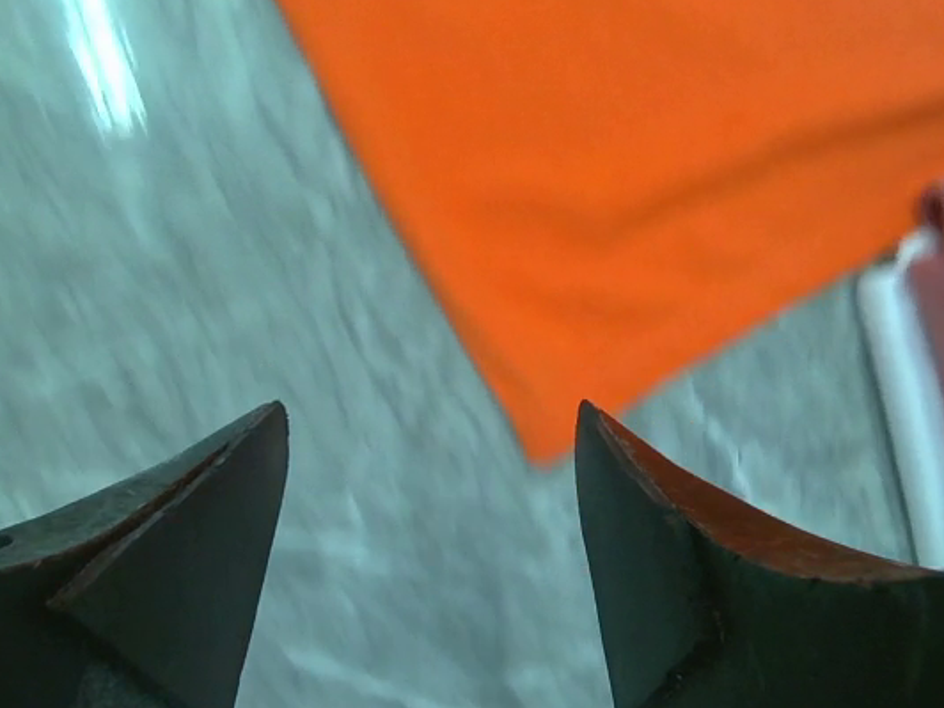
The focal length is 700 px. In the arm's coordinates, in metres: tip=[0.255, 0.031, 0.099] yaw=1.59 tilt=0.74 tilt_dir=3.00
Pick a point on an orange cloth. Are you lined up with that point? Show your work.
Orange cloth: at (634, 126)
Going straight down, the gripper lands at: (400, 349)
Offset right in the picture ≈ 0.081 m
Offset up in the picture ≈ 0.076 m
Picture right, in the arm's axes = (cos(yaw), sin(yaw)) = (cos(1.59), sin(1.59)) = (-0.019, 1.000)
Picture up, in the arm's axes = (-sin(yaw), cos(yaw)) = (-1.000, -0.019)
Move = offset right × picture right + offset up × picture up = 0.081 × (-0.019, 1.000) + 0.076 × (-1.000, -0.019) = (-0.078, 0.080) m
Target = tip + move = (0.255, 0.031) + (-0.078, 0.080) = (0.177, 0.111) m
Length of the move = √((-0.078)² + 0.080²) = 0.112 m
Lined up (within 0.02 m)? 0.112 ≥ 0.02, so no
